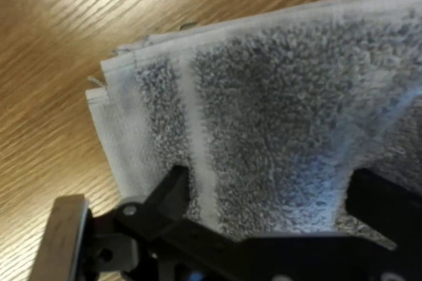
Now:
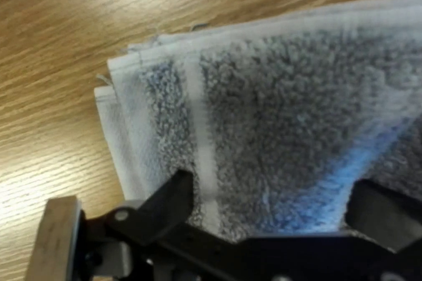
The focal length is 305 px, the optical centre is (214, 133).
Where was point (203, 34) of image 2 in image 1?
moved
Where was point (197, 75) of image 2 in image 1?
moved
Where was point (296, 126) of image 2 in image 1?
moved
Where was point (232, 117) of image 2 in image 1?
moved
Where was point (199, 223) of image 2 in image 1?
on the gripper
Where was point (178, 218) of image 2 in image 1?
on the gripper
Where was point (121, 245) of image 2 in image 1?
on the gripper
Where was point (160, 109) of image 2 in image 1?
moved
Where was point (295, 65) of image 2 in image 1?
moved
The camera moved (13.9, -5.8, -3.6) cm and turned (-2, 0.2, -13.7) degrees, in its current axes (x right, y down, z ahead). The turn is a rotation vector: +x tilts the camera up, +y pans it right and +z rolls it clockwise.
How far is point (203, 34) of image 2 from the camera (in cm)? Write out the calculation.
Same point in image 1: it moved, so can't triangulate
Depth ≈ 13.3 cm
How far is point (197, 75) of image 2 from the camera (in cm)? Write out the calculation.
Same point in image 1: it moved, so can't triangulate
Depth ≈ 13.8 cm
